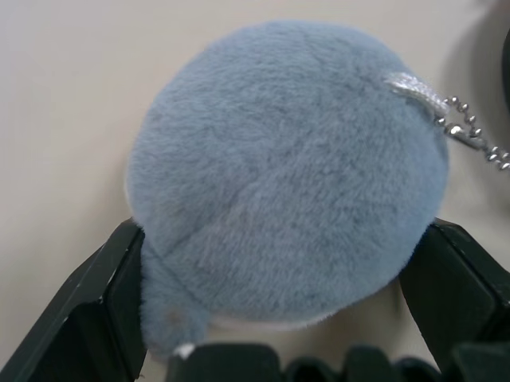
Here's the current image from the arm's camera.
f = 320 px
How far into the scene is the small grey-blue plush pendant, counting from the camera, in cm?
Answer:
6.5 cm
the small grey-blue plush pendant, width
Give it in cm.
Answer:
7.6 cm
